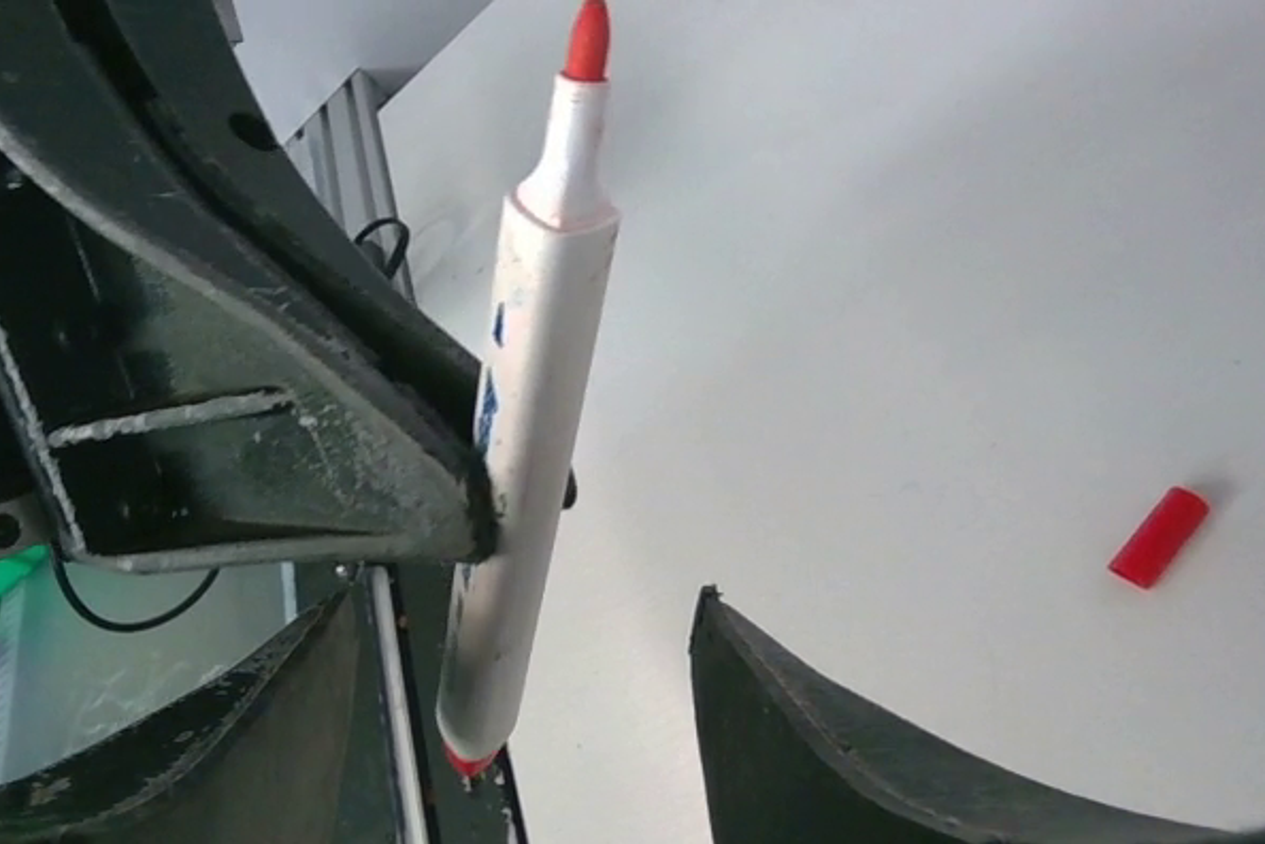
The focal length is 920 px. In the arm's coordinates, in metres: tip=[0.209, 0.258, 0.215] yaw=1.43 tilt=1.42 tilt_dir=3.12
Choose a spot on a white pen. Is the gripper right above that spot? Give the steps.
White pen: at (561, 218)
Where the gripper would land: (523, 615)
Offset right in the image ~ 0.046 m
Offset up in the image ~ 0.016 m
Image right, in the arm's axes = (cos(yaw), sin(yaw)) = (cos(1.43), sin(1.43)) = (0.140, 0.990)
Image up, in the arm's axes = (-sin(yaw), cos(yaw)) = (-0.990, 0.140)
Move = offset right * image right + offset up * image up = 0.046 * (0.140, 0.990) + 0.016 * (-0.990, 0.140) = (-0.009, 0.048) m
Target = tip + move = (0.209, 0.258) + (-0.009, 0.048) = (0.200, 0.306) m
Length of the move = sqrt((-0.009)**2 + 0.048**2) = 0.049 m
Lined up (within 0.02 m)? 0.049 >= 0.02, so no
